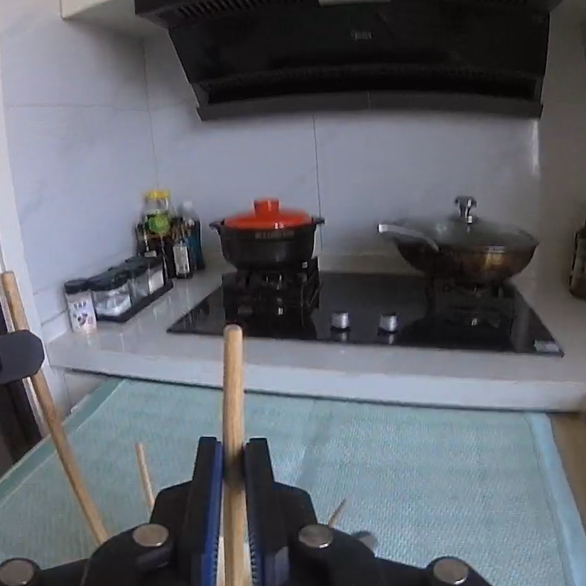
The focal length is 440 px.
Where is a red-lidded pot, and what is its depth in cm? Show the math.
Pixel: (270, 234)
Opposite edges: (218, 233), (314, 235)
Apparent span = √((314 − 218)² + (235 − 233)²) = 96 px
Real span ≈ 20.7 cm
Depth = focal length × real span ÷ apparent span = 440 × 20.7 ÷ 96 = 94.9 cm
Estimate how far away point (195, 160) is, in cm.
120.1
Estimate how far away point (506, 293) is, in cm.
75.5
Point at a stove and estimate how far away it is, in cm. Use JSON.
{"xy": [432, 312], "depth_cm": 80.9}
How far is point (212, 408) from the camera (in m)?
0.701
